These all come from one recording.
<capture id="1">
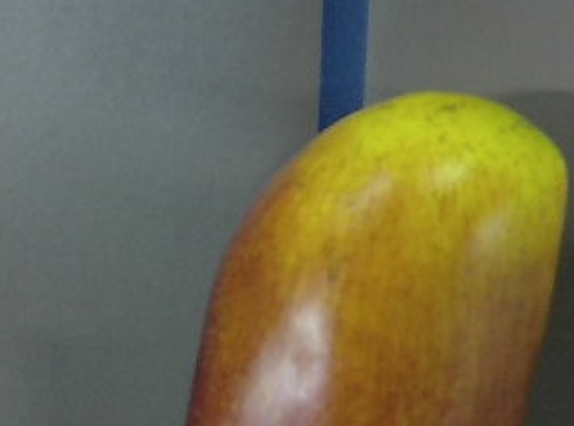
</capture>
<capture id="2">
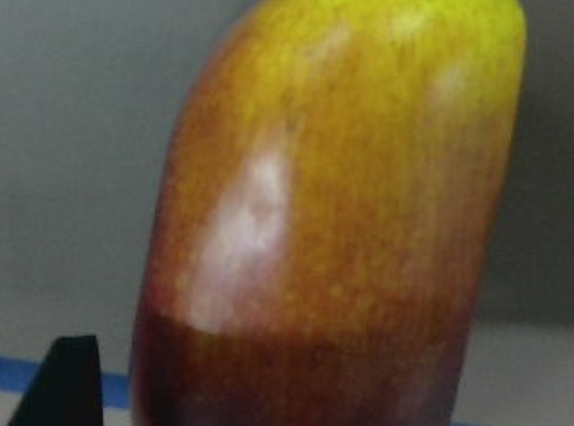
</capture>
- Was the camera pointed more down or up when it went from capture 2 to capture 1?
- up
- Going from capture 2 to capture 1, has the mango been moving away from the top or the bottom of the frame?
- the top
